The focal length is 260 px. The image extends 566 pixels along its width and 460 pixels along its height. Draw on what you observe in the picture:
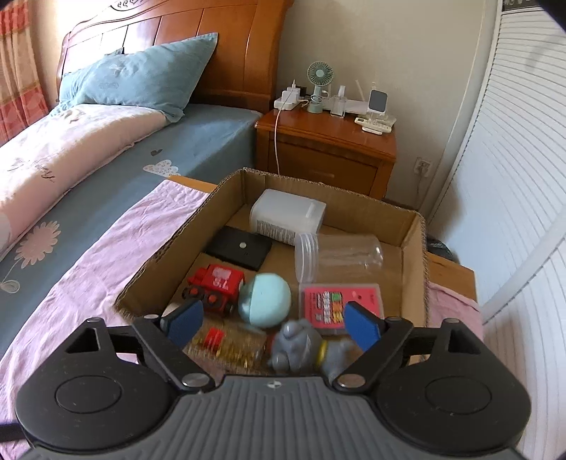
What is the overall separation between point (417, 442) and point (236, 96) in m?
1.109

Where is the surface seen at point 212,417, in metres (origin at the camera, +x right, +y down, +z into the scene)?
(-0.013, 0.037, 0.046)

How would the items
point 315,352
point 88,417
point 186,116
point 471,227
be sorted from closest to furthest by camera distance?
point 88,417 → point 315,352 → point 471,227 → point 186,116

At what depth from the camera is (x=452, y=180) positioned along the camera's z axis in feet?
3.130

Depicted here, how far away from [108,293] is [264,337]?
20.7 cm

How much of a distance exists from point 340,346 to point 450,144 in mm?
1145

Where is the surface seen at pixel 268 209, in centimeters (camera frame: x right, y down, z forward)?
(-1.0, -4.1, 31.4)

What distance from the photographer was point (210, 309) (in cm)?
23.5

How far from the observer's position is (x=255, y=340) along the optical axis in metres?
0.207

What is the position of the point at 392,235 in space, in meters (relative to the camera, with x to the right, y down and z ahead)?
(0.156, -0.010, 0.329)

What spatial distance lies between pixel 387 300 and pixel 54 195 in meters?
0.739

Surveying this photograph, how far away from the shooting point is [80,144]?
1.746 feet

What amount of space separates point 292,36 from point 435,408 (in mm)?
1208

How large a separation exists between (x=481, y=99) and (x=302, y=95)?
753 mm

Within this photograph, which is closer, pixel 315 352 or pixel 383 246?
pixel 315 352

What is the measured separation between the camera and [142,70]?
75.4cm

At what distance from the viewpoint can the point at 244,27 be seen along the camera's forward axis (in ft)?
2.478

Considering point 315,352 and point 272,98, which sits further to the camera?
point 272,98

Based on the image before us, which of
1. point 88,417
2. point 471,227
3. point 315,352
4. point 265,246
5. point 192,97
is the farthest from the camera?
point 192,97

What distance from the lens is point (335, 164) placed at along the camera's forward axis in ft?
2.677

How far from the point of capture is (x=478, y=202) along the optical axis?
2.282 feet

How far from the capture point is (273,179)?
1.116 ft

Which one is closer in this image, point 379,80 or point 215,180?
point 215,180
